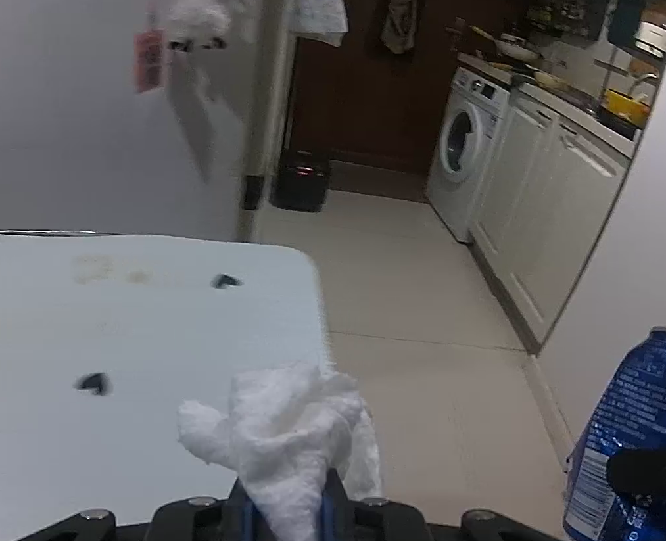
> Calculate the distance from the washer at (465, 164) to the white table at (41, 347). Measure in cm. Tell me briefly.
Around 228.1 centimetres, point to point.
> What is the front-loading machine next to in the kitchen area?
The front-loading machine is next to the white cabinets.
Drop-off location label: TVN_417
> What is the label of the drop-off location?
The drop-off location is labeled TVN_417.
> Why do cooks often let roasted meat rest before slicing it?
Resting helps the meat keep more of its juices when it is cut.
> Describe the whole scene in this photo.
A gripper at the bottom of the picture holds a crumpled white cloth or tissue near the edge of a white tabletop with two small dark pieces on it. Beyond it is a pale floor leading to a kitchen area with white cabinets, a front-loading appliance and a dark door. A shiny blue package with printed text is at the right edge.
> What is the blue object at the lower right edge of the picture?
A blue package with a barcode
